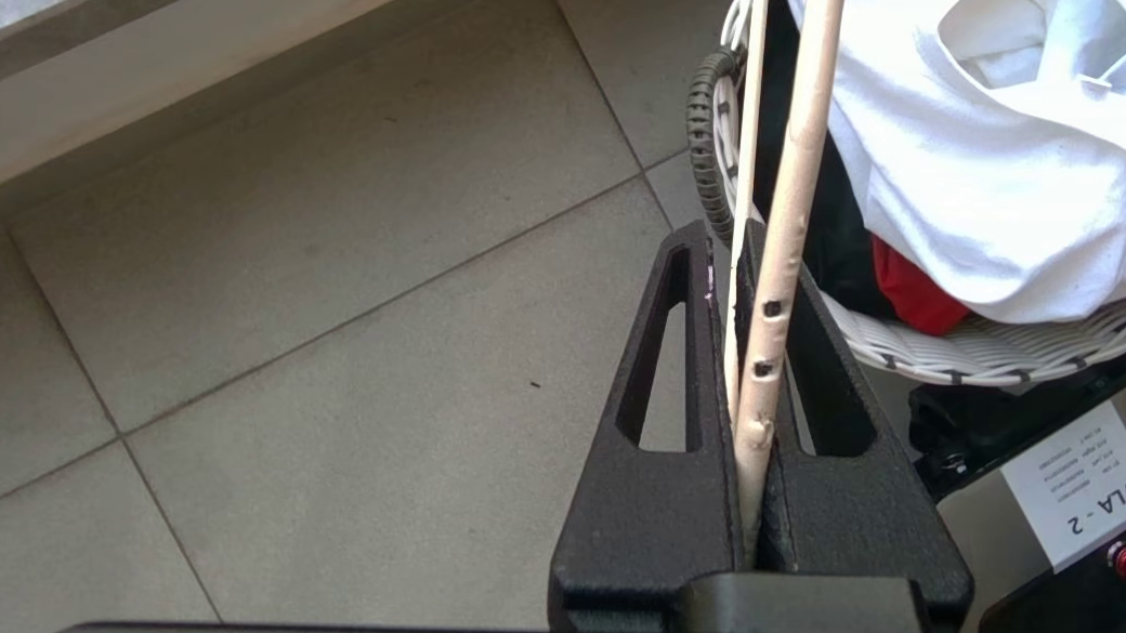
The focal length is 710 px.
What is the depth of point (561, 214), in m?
0.774
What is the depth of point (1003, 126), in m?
0.386
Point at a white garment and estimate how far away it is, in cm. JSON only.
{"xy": [1086, 110], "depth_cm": 36.9}
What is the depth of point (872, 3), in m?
0.409
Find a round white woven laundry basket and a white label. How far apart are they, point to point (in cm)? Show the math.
Round white woven laundry basket: at (990, 354), depth ~ 47.9 cm
White label: at (1081, 484), depth ~ 54.9 cm
Difference in the image plane ~ 15.3 cm
Depth difference = 54.9 - 47.9 = 7.0 cm
Straight-line distance = sqrt(difference in the image plane**2 + depth difference**2) = sqrt(15.3**2 + 7.0**2) = 16.8 cm
